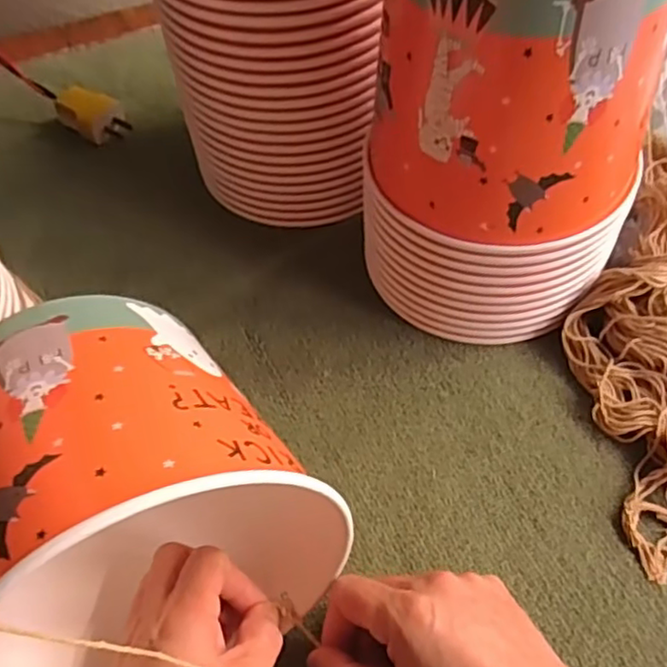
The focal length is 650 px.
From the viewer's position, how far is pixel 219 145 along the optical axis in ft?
1.614

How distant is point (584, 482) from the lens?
36.2 centimetres

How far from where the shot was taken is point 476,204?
14.15 inches

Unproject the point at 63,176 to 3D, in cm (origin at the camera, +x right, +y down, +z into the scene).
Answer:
(-21.5, -11.5, 56.4)

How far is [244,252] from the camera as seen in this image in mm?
504

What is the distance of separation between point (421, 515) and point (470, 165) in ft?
0.612

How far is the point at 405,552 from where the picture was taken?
34.4cm

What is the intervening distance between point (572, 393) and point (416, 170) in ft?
0.537

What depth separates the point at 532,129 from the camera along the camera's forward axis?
0.328 meters

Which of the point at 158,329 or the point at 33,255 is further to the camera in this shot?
the point at 33,255

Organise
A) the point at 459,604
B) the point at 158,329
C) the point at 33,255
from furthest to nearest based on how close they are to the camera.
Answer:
the point at 33,255
the point at 158,329
the point at 459,604

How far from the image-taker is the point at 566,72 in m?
0.309

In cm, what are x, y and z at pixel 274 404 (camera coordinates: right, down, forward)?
(-3.7, 5.0, 41.3)

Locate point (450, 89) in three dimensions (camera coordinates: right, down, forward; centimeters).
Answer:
(5.5, -10.7, 32.9)

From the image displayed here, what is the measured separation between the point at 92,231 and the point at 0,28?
0.306 m

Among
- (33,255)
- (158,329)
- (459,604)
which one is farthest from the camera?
(33,255)

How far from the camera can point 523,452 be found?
37.7 cm

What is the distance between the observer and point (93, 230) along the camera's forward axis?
1.726 ft

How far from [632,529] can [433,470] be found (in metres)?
0.114

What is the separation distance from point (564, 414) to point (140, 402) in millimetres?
259

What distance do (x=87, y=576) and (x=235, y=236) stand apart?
275 millimetres

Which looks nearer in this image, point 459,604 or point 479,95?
point 459,604
